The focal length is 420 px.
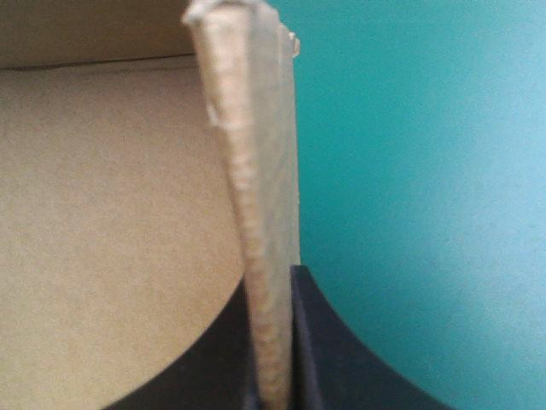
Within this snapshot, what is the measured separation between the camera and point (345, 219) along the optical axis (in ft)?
1.141

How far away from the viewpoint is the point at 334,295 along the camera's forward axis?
0.333 meters

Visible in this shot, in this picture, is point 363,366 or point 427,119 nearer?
point 363,366

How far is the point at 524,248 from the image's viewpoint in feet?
0.931

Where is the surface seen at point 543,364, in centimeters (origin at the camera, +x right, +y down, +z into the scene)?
(16.7, 11.0, 26.1)

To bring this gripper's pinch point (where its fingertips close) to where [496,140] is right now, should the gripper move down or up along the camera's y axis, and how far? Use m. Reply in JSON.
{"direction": "up", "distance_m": 0.065}

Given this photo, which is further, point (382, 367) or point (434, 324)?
point (434, 324)

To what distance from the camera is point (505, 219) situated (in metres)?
0.295

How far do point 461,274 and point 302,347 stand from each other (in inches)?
9.98

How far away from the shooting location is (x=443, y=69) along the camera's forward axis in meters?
0.352

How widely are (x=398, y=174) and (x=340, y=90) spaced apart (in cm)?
10.2

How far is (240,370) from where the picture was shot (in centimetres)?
7.0

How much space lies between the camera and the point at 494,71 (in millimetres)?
332

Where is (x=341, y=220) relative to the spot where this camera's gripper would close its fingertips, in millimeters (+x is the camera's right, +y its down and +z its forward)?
(56, -3, 227)

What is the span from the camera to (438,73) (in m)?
0.353

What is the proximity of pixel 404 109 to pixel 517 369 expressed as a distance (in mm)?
204

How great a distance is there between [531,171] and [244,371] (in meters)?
0.296

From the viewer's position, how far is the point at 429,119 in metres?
0.344

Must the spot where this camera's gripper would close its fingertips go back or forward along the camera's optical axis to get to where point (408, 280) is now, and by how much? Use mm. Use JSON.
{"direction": "forward", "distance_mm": 189}

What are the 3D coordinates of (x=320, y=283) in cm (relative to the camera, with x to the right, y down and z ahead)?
(3.9, 7.9, 34.1)

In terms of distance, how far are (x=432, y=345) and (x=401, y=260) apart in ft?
0.199

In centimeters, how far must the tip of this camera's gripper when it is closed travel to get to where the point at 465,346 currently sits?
21.6

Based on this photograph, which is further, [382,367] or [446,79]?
[446,79]

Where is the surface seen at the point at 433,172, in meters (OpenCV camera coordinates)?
(0.125, -0.010, 0.328)

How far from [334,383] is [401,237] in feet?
0.893
